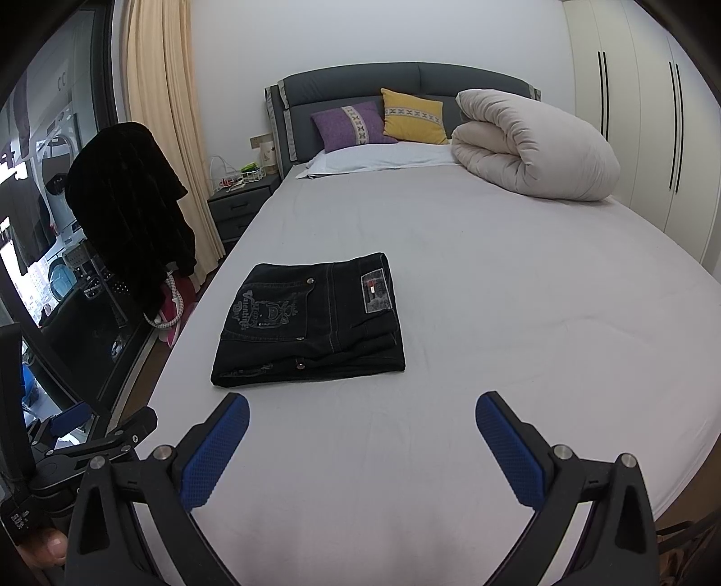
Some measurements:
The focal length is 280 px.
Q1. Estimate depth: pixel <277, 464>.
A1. Depth: 248 millimeters.

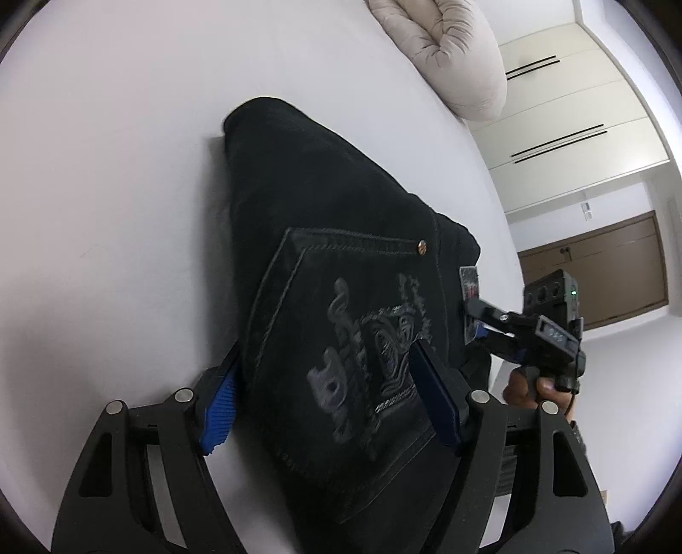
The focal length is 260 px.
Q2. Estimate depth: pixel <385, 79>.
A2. Depth: 371 millimeters.

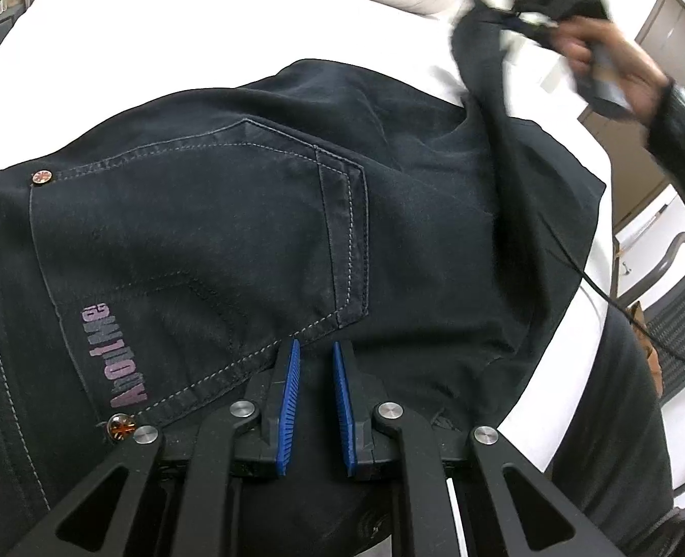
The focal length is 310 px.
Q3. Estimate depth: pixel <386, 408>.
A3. Depth: 76 millimeters.

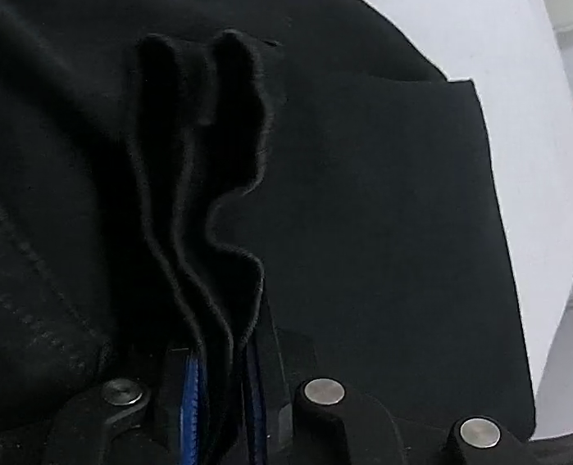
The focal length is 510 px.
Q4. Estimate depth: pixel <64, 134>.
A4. Depth: 105 millimeters.

